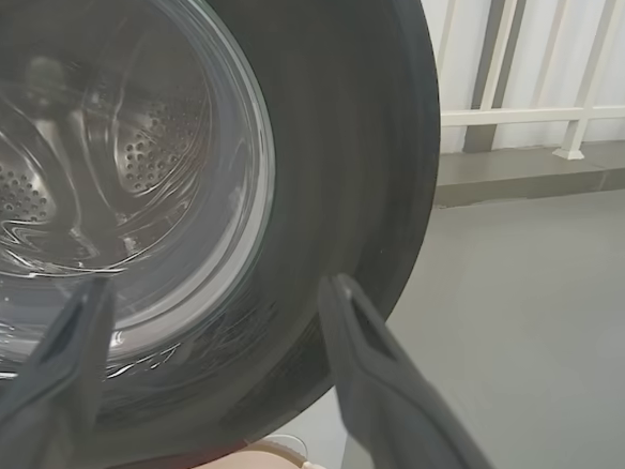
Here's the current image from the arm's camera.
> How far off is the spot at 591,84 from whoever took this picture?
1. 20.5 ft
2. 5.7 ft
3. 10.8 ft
2
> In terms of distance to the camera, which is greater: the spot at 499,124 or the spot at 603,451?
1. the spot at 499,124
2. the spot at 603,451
1
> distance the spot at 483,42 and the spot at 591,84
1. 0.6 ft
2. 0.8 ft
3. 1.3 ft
3
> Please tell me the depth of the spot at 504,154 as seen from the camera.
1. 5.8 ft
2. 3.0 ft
1
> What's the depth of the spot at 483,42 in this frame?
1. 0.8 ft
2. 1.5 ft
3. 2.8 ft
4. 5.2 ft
4
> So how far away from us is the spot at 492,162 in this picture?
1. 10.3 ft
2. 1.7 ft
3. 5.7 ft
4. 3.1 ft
3
